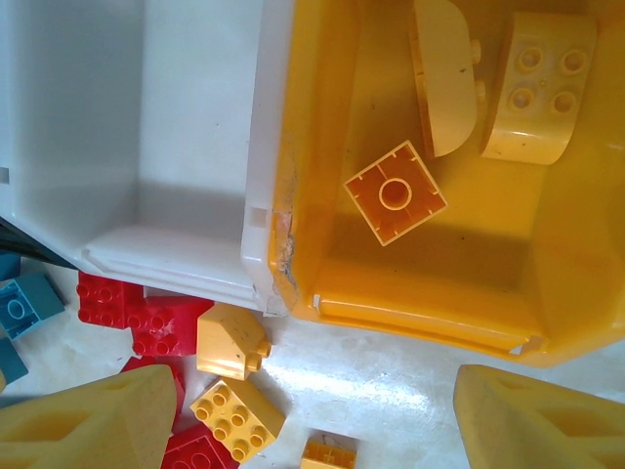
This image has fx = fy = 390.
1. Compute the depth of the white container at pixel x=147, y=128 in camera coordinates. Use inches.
8.7in
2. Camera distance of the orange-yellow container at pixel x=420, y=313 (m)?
0.166m
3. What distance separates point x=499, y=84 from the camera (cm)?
16.5cm
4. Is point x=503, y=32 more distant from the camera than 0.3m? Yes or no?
No
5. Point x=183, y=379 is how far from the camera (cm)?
25.0cm
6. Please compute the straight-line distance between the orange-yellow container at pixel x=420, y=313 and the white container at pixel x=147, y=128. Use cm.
18.1cm
